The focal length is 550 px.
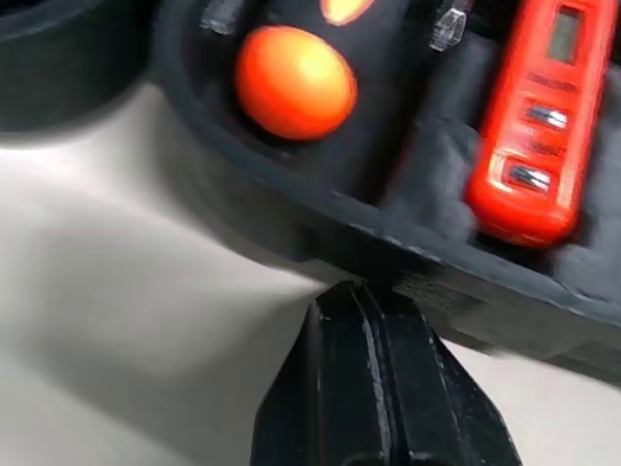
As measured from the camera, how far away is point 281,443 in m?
0.061

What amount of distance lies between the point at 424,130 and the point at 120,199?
0.190 feet

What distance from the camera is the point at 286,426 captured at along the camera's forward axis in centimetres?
6.3

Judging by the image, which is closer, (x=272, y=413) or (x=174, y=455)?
(x=272, y=413)

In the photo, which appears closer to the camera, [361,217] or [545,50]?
[361,217]

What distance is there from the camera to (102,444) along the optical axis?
0.088m

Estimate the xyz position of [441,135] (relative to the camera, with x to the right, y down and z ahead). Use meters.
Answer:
(0.022, -0.017, 0.096)

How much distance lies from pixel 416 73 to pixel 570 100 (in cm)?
3.1

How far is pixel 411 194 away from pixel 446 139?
13 mm

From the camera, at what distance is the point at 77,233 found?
4.03 inches

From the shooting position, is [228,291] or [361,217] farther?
[228,291]

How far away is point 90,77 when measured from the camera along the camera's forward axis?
4.07 inches

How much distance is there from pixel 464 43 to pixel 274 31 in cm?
3.8

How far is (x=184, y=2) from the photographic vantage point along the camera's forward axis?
0.312ft

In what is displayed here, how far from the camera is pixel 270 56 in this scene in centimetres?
9.7

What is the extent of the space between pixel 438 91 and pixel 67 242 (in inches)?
2.91

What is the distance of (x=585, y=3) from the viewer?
114 millimetres

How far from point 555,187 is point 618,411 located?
0.045m

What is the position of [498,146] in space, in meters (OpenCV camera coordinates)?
(0.032, -0.015, 0.095)

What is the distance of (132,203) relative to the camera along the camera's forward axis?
0.105 meters

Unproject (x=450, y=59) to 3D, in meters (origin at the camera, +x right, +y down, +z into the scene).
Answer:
(0.027, -0.033, 0.107)
